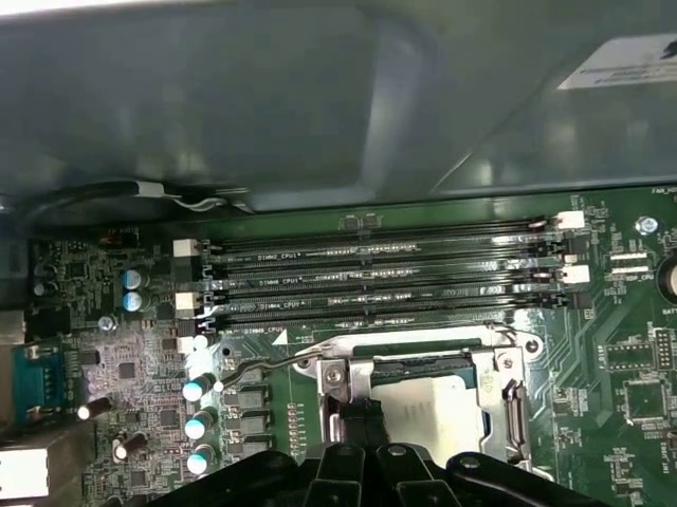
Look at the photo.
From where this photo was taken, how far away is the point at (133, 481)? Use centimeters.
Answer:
I'd estimate 17.3 cm.
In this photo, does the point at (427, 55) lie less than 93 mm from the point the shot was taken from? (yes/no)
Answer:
Yes
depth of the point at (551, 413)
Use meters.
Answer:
The depth is 0.171 m.
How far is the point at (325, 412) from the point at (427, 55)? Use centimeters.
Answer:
Best guess: 14.1 cm.
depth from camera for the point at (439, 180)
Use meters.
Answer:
Estimated at 0.144 m.
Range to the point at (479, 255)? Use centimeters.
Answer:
Maybe 17.2 cm.
